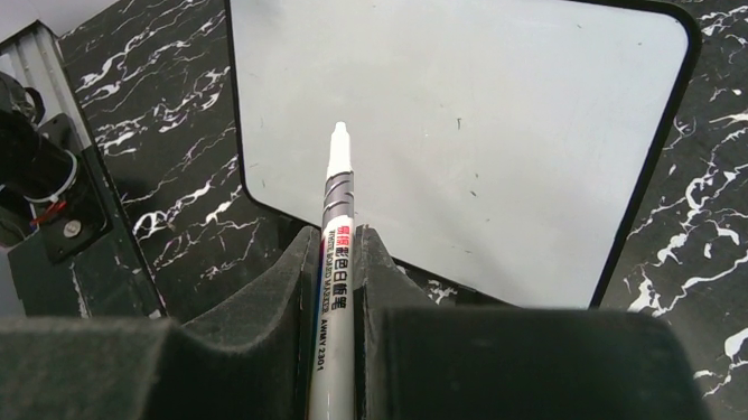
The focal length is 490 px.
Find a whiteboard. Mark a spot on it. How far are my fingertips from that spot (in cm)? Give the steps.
Where the fingertips would meet: pixel (337, 238), depth ≈ 14.9 cm
Whiteboard: pixel (499, 85), depth ≈ 27.5 cm
Ahead = object depth - fingertip depth = 27.5 - 14.9 = 12.6 cm
Right of the fingertips ≈ 8.5 cm
Down from the fingertips ≈ -7.2 cm
Distance = √(ahead² + right² + down²) = √(12.6² + 8.5² + (-7.2)²) = 16.8 cm
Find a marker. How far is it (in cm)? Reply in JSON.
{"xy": [332, 413], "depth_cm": 9.1}
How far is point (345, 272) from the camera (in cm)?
12.7
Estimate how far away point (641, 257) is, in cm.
36.0
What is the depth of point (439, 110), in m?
0.301
